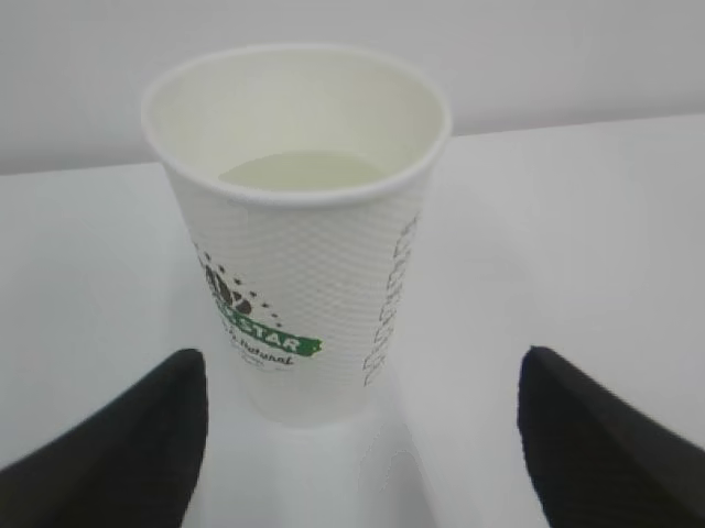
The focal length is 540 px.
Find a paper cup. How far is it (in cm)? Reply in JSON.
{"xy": [304, 266], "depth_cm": 13.5}
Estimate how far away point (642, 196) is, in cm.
31.9
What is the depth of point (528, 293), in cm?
25.9
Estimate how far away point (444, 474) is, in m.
0.192
